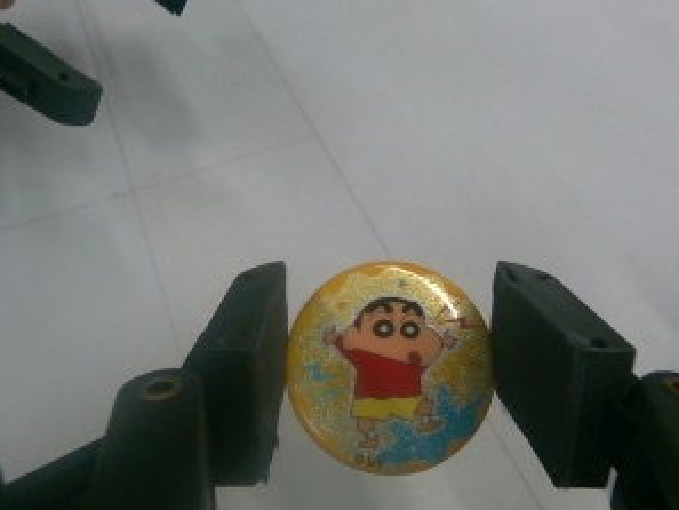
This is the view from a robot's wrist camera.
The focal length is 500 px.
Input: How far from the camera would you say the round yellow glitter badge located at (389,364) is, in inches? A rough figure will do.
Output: 3 in.
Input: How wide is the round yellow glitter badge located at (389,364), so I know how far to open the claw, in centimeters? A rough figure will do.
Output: 3 cm.
